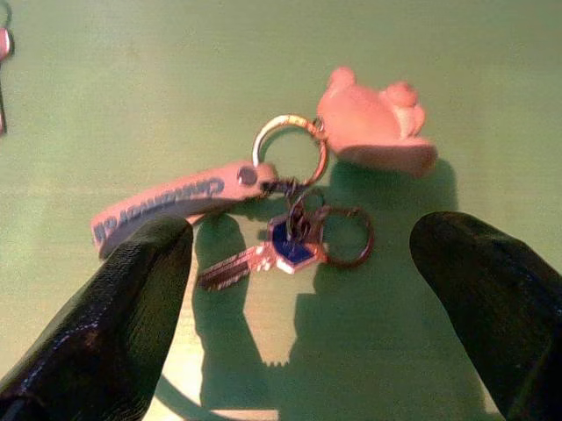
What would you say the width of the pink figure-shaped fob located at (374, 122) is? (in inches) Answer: 1.3in
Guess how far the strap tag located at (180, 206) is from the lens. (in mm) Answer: 111mm
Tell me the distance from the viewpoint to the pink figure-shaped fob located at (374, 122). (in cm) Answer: 10.9cm
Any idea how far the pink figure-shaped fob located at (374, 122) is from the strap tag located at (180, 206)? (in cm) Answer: 6.6cm
